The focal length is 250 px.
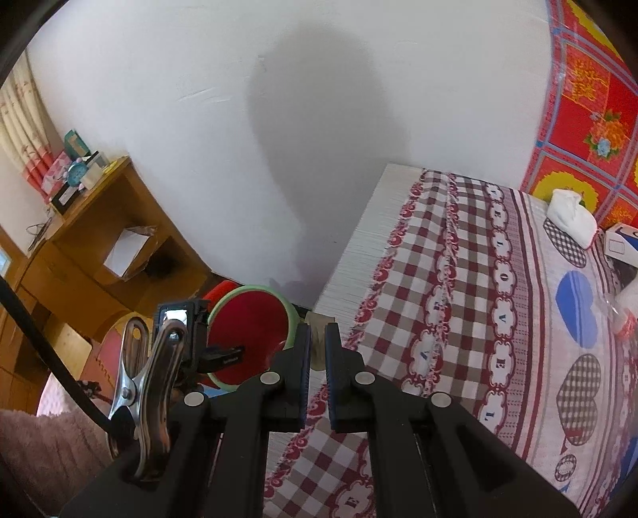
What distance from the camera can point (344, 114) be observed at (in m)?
0.271

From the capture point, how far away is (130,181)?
634 mm

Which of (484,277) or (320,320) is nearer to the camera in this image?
(320,320)

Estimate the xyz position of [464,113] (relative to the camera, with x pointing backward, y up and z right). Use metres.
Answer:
(-0.198, 0.171, 0.160)

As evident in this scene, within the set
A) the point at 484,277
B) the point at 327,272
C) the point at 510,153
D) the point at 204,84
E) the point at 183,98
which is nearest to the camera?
the point at 484,277

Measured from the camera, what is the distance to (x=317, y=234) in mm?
516

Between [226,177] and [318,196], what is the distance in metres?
0.220

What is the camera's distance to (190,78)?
283mm

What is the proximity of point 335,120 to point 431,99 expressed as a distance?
12.9 centimetres

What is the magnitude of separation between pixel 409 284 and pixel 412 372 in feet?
0.238

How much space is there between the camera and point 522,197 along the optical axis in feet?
0.712

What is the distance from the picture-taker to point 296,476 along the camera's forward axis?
0.122 metres

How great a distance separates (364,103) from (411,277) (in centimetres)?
21.4

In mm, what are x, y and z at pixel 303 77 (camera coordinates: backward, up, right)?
(-243, 240, -21)

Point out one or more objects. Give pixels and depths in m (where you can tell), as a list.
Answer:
- small box [620, 243]
- checked bedcover [459, 303]: 0.171 m
- crumpled white tissue [570, 217]

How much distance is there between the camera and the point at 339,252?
53.8 centimetres

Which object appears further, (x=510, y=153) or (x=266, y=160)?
(x=266, y=160)

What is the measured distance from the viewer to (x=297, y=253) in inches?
24.36
